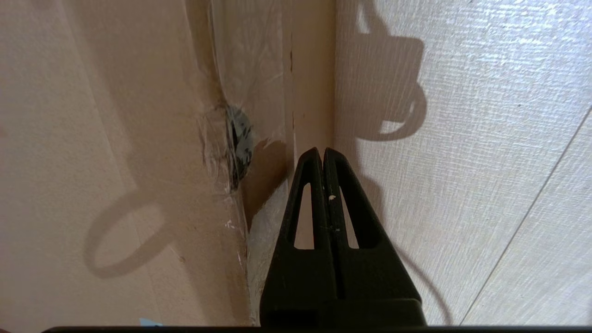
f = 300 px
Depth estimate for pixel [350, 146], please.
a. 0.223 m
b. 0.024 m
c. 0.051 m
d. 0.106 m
a
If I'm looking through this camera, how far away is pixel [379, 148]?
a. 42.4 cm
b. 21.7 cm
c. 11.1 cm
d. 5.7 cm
b
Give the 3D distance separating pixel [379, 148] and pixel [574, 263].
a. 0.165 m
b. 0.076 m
a
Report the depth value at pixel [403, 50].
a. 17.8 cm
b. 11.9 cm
a
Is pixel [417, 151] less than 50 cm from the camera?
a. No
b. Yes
b
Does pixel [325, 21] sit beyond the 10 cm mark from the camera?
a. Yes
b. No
a
